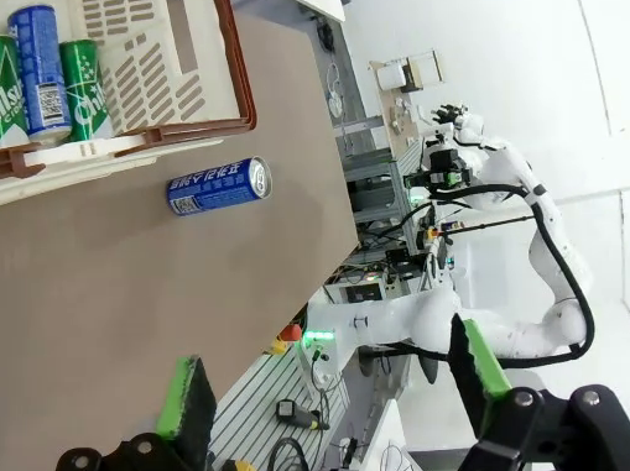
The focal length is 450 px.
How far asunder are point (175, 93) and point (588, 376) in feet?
13.203

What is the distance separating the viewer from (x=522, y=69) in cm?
369.5

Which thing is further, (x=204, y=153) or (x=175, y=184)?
(x=204, y=153)

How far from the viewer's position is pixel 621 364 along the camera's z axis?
3.163 meters

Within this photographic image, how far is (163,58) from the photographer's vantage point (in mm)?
398

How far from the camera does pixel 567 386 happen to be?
10.688 feet

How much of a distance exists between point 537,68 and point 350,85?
5.996 ft

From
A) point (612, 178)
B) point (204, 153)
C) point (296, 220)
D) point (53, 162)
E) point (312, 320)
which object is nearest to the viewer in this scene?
point (53, 162)

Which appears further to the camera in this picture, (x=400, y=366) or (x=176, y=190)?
(x=400, y=366)

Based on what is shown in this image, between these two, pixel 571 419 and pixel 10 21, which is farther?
pixel 10 21

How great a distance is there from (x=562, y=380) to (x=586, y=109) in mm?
2467

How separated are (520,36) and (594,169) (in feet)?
4.752

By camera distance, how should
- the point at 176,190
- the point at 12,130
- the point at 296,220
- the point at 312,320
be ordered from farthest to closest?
1. the point at 312,320
2. the point at 296,220
3. the point at 176,190
4. the point at 12,130

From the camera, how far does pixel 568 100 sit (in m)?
3.613

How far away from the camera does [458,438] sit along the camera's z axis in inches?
128.13

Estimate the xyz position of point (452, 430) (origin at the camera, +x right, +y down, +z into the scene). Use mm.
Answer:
(1136, 1611, 3352)

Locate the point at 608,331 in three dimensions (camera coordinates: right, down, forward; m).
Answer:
(2.839, 0.942, 3.638)

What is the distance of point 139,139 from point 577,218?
4.554 meters

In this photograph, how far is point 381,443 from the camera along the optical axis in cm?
128.5

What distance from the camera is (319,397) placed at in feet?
3.791

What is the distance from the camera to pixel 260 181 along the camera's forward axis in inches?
21.11

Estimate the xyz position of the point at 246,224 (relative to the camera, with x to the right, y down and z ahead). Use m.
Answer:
(-0.112, -0.018, 0.733)

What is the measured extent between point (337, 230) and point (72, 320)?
0.770 meters
